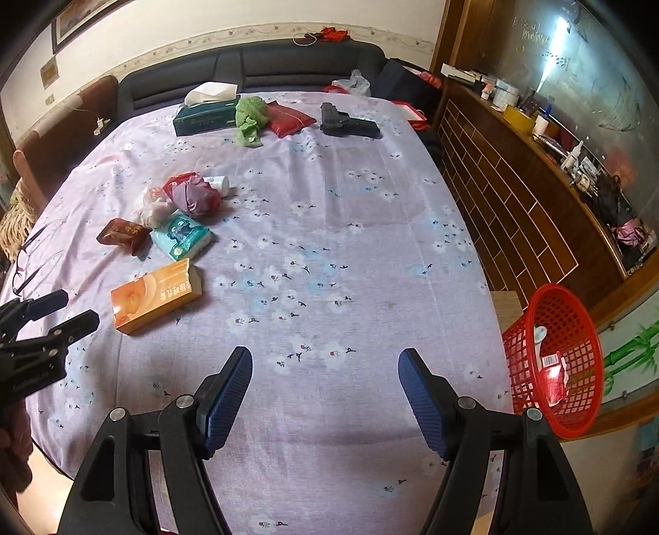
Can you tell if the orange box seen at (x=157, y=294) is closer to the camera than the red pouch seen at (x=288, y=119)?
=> Yes
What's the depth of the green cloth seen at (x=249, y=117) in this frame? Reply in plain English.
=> 0.383 m, roughly.
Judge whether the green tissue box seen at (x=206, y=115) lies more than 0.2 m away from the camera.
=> Yes
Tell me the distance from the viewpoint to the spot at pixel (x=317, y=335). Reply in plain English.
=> The spot at pixel (x=317, y=335) sits about 0.230 m away.
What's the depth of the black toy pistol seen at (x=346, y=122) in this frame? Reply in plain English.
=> The camera is 0.419 m from the black toy pistol seen at (x=346, y=122).
